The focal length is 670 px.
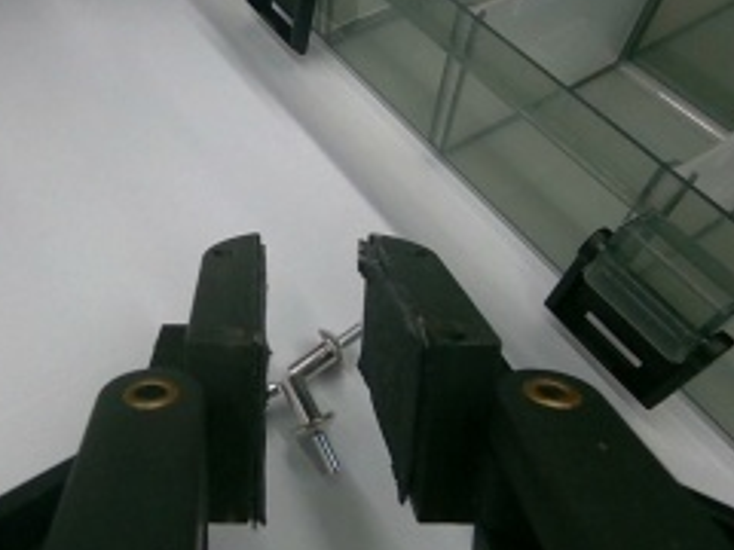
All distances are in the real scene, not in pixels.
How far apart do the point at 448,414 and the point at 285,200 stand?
9.5 cm

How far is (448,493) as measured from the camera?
0.07 meters

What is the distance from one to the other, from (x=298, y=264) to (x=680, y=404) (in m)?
0.08

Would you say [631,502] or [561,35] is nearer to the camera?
[631,502]

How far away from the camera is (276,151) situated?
0.17 meters

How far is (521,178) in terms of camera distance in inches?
5.55

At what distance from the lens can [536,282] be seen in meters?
0.15

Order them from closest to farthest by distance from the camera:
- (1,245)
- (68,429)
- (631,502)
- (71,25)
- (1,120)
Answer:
1. (631,502)
2. (68,429)
3. (1,245)
4. (1,120)
5. (71,25)

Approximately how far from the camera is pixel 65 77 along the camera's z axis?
17.3 cm

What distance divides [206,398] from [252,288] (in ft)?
0.06

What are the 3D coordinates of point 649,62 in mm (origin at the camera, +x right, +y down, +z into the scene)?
(72, -55, 183)

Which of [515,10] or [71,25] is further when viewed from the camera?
[71,25]

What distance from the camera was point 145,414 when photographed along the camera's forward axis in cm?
6.5

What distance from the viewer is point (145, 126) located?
0.17 m

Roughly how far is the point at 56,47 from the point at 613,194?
153 millimetres

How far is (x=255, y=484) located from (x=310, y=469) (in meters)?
0.05

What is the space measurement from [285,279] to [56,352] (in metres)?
0.05

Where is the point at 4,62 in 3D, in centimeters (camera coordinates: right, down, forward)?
(-10.4, -6.1, 17.5)

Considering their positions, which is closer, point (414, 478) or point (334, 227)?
point (414, 478)

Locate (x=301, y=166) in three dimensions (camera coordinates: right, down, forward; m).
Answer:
(-0.017, -0.027, 0.162)

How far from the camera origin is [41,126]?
163mm

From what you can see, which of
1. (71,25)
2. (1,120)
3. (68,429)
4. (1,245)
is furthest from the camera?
(71,25)

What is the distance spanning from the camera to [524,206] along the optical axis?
0.481ft
